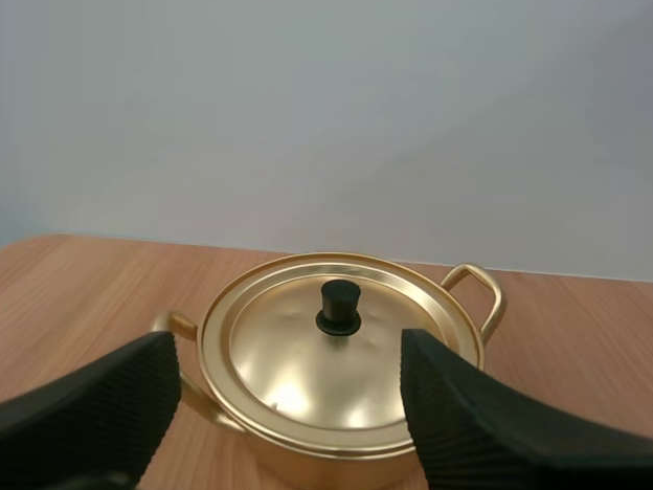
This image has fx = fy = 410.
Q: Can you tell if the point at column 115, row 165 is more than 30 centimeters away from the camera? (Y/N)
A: Y
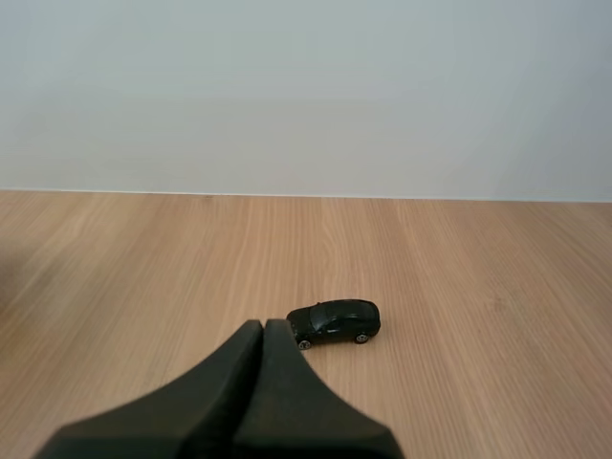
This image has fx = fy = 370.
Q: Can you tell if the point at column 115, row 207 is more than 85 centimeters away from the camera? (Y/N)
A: N
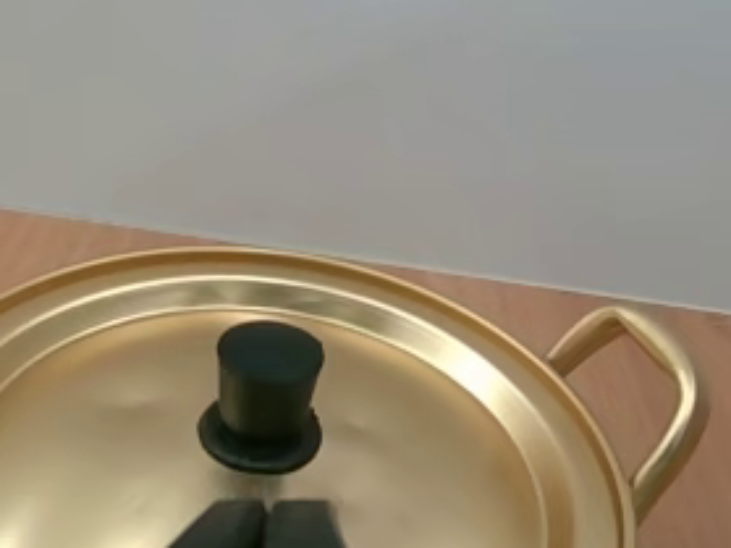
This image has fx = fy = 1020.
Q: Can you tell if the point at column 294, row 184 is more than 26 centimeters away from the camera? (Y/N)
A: Y
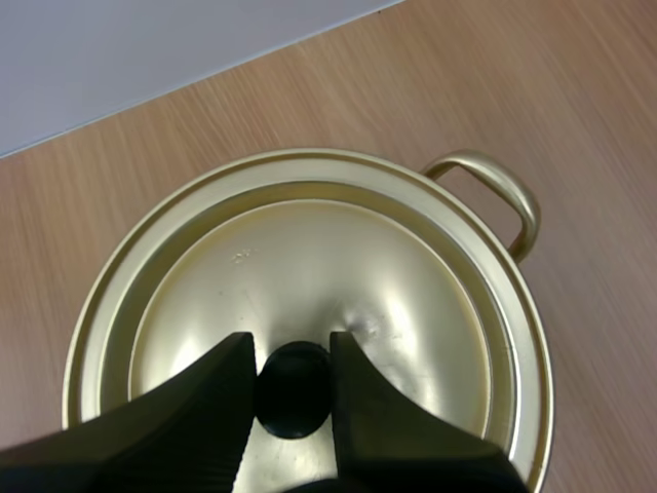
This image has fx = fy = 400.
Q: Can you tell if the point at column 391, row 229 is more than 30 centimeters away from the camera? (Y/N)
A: N
